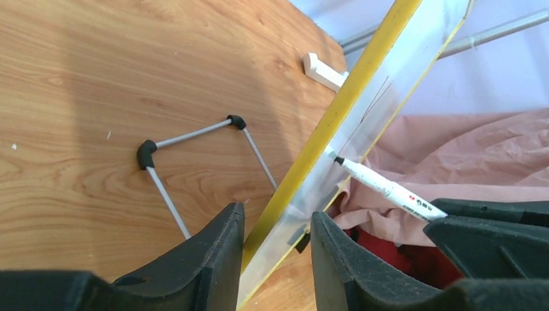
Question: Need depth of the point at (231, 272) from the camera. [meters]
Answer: 0.11 meters

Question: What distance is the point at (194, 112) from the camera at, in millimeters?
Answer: 354 millimeters

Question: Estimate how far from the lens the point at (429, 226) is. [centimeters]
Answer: 19 centimeters

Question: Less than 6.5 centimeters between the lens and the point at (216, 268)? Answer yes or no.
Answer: no

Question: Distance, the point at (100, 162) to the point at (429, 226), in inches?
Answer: 8 inches

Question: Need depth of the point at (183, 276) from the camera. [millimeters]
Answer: 76 millimeters

